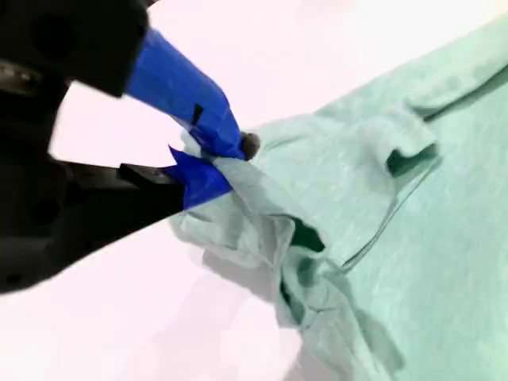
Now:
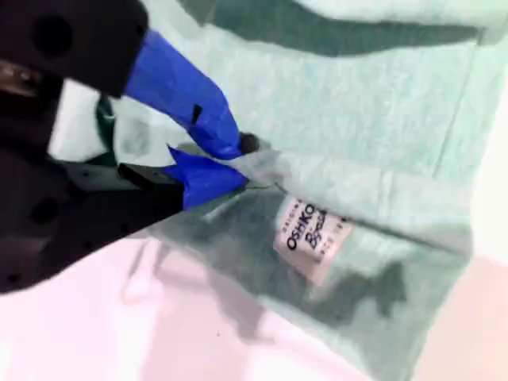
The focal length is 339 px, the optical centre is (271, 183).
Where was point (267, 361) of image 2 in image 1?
out of view
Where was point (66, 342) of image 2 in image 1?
out of view
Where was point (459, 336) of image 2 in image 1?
out of view
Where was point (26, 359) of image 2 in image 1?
out of view
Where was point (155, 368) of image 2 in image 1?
out of view
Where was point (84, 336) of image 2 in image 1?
out of view
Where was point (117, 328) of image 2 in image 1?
out of view
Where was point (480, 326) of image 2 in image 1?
out of view
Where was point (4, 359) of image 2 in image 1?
out of view
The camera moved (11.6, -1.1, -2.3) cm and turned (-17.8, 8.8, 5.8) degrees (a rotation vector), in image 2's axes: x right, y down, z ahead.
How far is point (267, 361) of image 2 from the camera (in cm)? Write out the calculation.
Same point in image 1: out of view, so can't triangulate
Estimated depth: about 12.2 cm
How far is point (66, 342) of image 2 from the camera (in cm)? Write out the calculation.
Same point in image 1: out of view, so can't triangulate
Estimated depth: about 18.2 cm
